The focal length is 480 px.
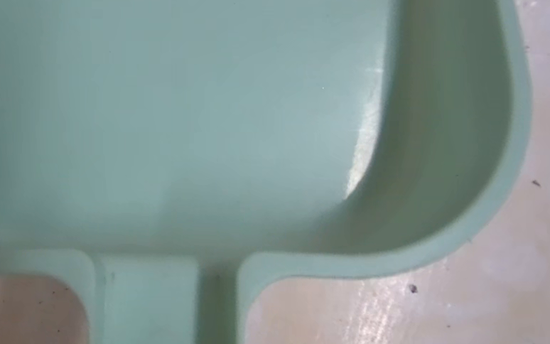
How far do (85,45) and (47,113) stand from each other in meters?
0.02

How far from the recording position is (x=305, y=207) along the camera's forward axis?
0.13 meters

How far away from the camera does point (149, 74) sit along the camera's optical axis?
0.12 m

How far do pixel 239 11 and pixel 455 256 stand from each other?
0.10 meters

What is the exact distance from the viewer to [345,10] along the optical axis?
135 mm

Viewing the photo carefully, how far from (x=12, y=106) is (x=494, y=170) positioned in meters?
0.11

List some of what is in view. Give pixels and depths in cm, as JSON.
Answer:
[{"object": "teal dustpan", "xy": [160, 26], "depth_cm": 12.5}]

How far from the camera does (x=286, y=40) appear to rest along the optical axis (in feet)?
0.43

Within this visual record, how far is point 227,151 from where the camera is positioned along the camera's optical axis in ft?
0.42

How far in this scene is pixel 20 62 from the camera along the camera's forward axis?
11.5cm

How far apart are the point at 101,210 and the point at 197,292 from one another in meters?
0.05

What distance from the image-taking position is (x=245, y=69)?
0.423 ft

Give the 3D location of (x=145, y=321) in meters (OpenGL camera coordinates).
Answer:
(-0.022, -0.023, -0.077)

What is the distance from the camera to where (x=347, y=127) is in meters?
0.13

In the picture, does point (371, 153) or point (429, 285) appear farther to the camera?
point (429, 285)

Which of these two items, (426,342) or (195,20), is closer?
(195,20)

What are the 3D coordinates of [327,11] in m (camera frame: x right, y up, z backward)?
(0.012, 0.040, -0.134)

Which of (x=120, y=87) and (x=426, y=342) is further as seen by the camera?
(x=426, y=342)
